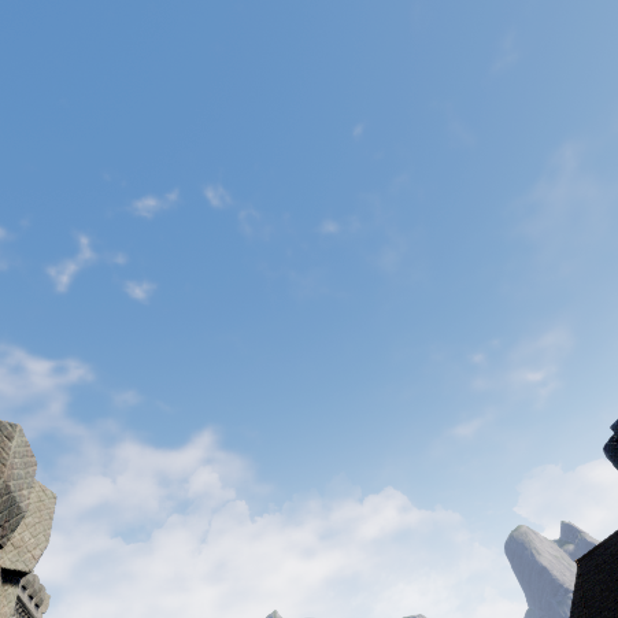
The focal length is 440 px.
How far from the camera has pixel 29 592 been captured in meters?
40.1

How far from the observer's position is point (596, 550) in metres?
31.2

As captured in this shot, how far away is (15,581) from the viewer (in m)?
8.15

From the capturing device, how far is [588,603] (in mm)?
29703

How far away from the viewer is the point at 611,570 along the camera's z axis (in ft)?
94.6

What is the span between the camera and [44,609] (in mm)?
43508

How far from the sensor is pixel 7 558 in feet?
26.5

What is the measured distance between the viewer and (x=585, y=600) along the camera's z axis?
30.1 meters

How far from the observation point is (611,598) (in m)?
27.8
